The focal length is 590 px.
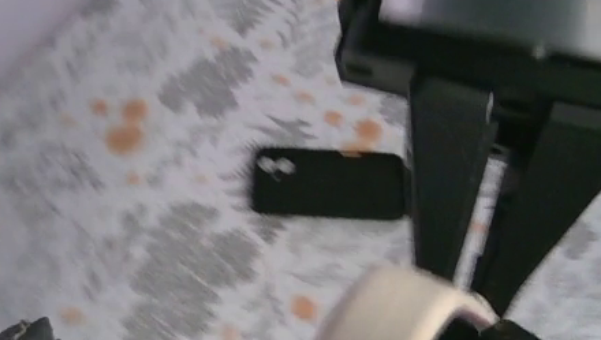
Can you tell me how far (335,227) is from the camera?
1.835 feet

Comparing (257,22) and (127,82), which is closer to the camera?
(127,82)

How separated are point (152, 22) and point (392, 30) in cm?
61.3

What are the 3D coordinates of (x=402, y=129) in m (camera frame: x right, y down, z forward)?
(0.107, -0.044, 0.643)

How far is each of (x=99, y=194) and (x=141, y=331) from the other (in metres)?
0.145

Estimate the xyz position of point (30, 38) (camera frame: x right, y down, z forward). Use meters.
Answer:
(-0.311, -0.151, 0.649)

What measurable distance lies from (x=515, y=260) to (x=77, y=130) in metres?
0.535

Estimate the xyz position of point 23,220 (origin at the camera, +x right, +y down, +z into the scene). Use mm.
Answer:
(-256, 47, 528)

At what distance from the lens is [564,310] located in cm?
53.2

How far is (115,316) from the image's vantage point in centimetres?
48.4

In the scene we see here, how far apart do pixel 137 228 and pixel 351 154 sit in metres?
0.225

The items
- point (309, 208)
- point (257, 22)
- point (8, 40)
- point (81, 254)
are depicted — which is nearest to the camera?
point (81, 254)

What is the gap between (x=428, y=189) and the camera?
0.495 ft

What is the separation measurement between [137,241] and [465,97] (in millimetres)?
434

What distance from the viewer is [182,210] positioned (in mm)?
553

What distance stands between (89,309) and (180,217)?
11.5 cm

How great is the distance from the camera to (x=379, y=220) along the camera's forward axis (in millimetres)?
568

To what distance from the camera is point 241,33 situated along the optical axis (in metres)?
0.711

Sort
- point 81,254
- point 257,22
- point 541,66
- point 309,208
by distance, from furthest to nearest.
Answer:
1. point 257,22
2. point 309,208
3. point 81,254
4. point 541,66

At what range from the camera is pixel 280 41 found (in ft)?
2.325

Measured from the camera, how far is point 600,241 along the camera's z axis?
0.580m

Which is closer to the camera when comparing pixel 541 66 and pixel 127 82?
pixel 541 66
